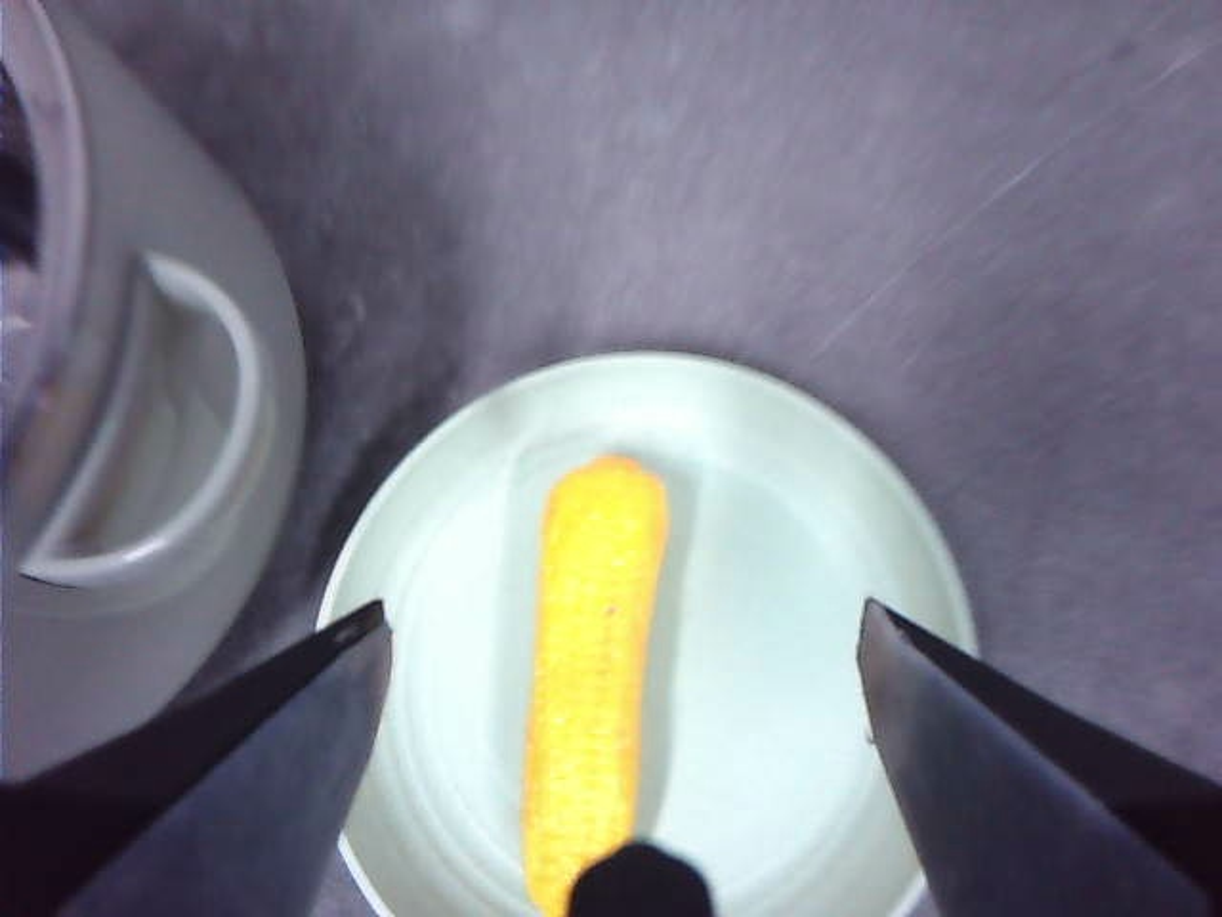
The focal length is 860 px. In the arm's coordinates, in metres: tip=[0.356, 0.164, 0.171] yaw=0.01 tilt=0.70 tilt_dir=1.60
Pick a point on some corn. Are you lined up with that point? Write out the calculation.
Corn: pixel (604, 526)
Where the gripper would land, going straight down: (625, 678)
Gap right in the image ≈ -0.007 m
Gap up in the image ≈ 0.044 m
Image right, in the arm's axes = (cos(yaw), sin(yaw)) = (cos(0.01), sin(0.01)) = (1.000, 0.010)
Image up, in the arm's axes = (-sin(yaw), cos(yaw)) = (-0.010, 1.000)
Move = gap right · image right + gap up · image up = -0.007 · (1.000, 0.010) + 0.044 · (-0.010, 1.000) = (-0.007, 0.044) m
Goal = tip + move = (0.356, 0.164) + (-0.007, 0.044) = (0.349, 0.208) m
Distance to move = √((-0.007)² + 0.044²) = 0.045 m
Lined up (within 0.02 m)? 0.045 ≥ 0.02, so no
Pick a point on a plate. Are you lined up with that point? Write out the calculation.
Plate: pixel (795, 520)
Where the gripper would land, going straight down: (625, 678)
Gap right in the image ≈ 0.057 m
Gap up in the image ≈ 0.054 m
Image right, in the arm's axes = (cos(yaw), sin(yaw)) = (cos(0.01), sin(0.01)) = (1.000, 0.010)
Image up, in the arm's axes = (-sin(yaw), cos(yaw)) = (-0.010, 1.000)
Move = gap right · image right + gap up · image up = 0.057 · (1.000, 0.010) + 0.054 · (-0.010, 1.000) = (0.056, 0.055) m
Goal = tip + move = (0.356, 0.164) + (0.056, 0.055) = (0.412, 0.219) m
Distance to move = √(0.056² + 0.055²) = 0.078 m
Lined up (within 0.02 m)? 0.078 ≥ 0.02, so no
